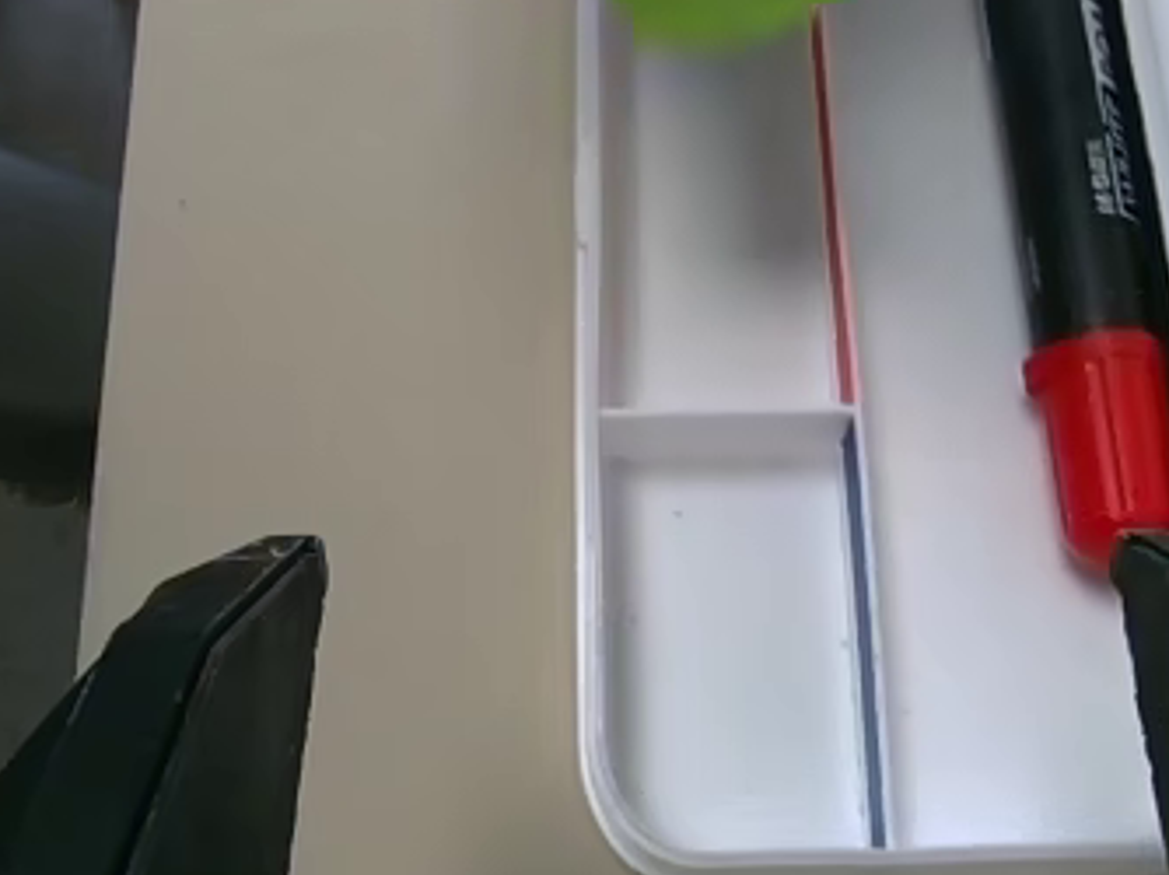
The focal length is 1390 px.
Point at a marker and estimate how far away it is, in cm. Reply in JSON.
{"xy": [1097, 376], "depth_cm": 19.1}
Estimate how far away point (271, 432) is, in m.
0.21
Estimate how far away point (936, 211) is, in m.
0.21
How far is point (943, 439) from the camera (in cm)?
20.0
